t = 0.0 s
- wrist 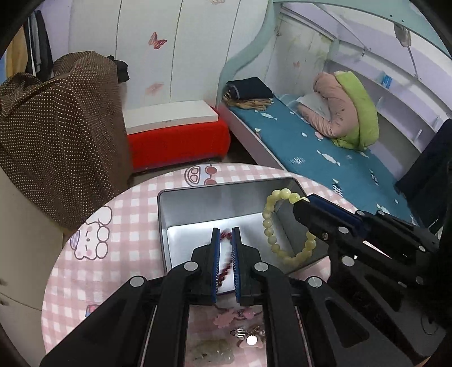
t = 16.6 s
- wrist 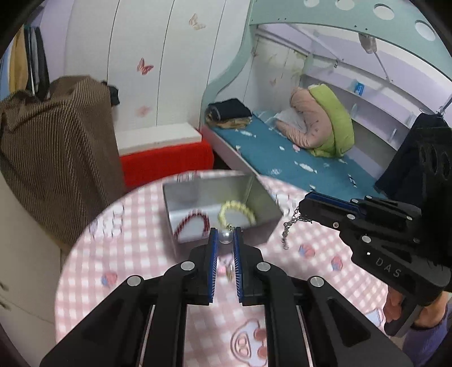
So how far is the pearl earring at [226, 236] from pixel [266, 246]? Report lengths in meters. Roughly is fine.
~0.16 m
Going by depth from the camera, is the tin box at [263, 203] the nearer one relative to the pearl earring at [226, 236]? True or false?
False
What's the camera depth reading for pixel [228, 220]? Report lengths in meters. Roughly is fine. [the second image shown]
About 0.28 m from the camera.
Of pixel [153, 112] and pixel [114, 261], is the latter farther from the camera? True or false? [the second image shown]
False
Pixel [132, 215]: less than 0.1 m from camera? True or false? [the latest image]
False
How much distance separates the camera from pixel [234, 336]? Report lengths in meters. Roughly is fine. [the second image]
0.15 m, roughly.
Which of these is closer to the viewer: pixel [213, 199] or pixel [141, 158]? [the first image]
The nearer one is pixel [213, 199].
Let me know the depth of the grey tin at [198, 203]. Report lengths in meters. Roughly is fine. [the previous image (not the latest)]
The depth is 0.17 m.
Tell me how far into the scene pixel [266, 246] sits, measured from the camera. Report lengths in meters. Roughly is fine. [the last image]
Approximately 0.26 m.
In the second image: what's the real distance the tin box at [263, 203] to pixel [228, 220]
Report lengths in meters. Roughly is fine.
~0.06 m
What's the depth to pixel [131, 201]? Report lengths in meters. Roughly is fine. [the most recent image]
0.28 m from the camera.
